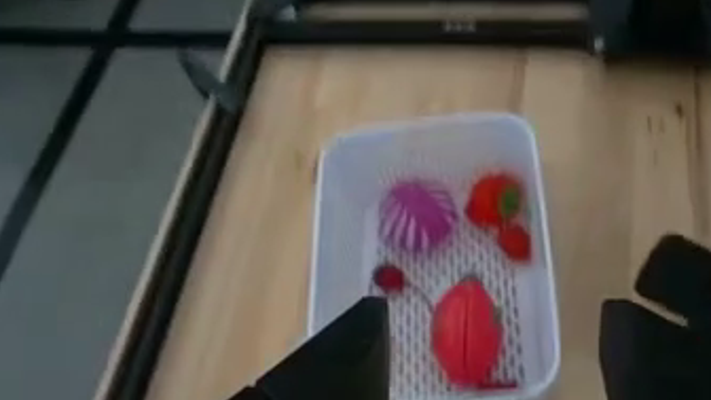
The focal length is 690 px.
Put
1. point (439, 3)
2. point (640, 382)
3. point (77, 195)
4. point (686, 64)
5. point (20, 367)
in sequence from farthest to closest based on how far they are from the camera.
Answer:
point (77, 195) > point (20, 367) > point (439, 3) > point (686, 64) > point (640, 382)

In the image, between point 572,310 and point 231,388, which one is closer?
point 572,310

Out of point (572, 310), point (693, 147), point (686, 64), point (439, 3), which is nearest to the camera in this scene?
point (572, 310)

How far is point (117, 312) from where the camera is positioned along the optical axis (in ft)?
5.092

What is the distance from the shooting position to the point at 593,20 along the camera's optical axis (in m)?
0.556

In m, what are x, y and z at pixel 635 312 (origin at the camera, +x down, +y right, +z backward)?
(0.016, 0.041, -0.095)

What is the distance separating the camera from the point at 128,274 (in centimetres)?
159.9

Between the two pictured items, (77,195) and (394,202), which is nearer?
(394,202)

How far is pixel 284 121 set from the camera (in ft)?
2.040

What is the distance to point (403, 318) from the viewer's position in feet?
1.609

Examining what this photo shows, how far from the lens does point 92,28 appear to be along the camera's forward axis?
81.63 inches

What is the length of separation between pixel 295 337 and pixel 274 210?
115mm

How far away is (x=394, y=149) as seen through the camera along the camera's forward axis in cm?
50.1

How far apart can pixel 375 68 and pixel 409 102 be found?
5.2cm

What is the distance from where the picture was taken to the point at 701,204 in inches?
18.92

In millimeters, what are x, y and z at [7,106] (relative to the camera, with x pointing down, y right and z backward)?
(-253, -939, -1987)

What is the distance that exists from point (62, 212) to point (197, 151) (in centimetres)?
126.9

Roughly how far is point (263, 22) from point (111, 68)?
143.1 centimetres

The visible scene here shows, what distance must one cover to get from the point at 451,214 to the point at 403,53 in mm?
186

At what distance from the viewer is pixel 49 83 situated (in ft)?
6.547

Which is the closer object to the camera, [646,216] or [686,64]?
[646,216]

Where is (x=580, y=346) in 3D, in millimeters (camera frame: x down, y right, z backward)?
(100, 155, -453)
